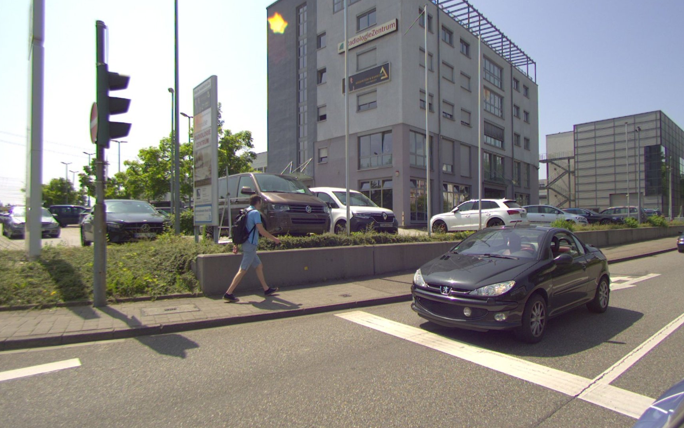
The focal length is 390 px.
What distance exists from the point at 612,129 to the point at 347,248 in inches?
2490

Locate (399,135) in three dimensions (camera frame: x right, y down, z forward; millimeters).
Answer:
(3875, -5080, 26470)

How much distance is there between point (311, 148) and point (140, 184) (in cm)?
1292

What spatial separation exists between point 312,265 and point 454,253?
131 inches

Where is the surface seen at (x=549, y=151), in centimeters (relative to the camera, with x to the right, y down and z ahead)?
(3586, -1033, 6740)

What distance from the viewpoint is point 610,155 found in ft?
187

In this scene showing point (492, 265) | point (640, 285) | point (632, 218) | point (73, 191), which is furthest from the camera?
point (73, 191)

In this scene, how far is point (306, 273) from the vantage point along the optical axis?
8.08 m

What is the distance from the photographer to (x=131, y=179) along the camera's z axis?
26.0 m

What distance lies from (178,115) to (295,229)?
15.5 ft

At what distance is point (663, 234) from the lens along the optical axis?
1190 inches

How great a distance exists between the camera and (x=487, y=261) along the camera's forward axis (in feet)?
16.8

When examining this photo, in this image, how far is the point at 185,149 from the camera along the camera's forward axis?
911 inches

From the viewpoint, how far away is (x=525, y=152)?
4308 cm

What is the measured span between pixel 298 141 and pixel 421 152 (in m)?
10.7

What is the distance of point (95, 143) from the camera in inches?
227

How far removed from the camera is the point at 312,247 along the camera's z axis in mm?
8649

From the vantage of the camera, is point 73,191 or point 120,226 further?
point 73,191

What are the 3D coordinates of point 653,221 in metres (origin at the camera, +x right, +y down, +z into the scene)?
(24.60, 0.58, 30.85)

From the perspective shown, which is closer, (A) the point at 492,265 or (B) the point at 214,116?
(A) the point at 492,265

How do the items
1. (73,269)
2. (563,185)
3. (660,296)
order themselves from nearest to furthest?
(73,269) < (660,296) < (563,185)

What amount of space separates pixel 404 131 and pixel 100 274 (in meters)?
22.3

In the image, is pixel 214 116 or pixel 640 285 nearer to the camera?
pixel 214 116
